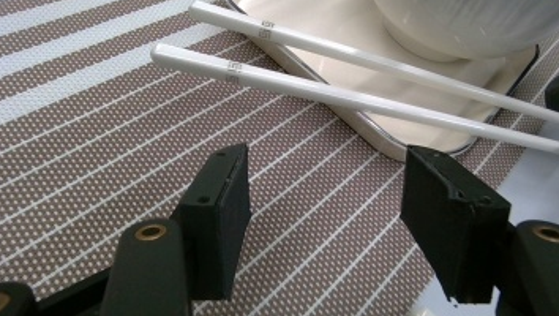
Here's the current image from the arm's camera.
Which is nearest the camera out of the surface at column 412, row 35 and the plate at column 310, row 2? The surface at column 412, row 35.
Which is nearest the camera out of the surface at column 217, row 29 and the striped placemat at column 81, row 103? The striped placemat at column 81, row 103.
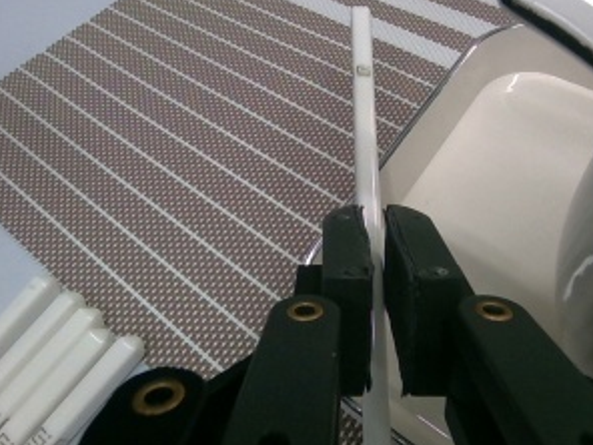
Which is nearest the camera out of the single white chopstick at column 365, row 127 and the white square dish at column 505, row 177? The single white chopstick.
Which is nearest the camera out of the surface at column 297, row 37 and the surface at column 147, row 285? The surface at column 147, row 285.
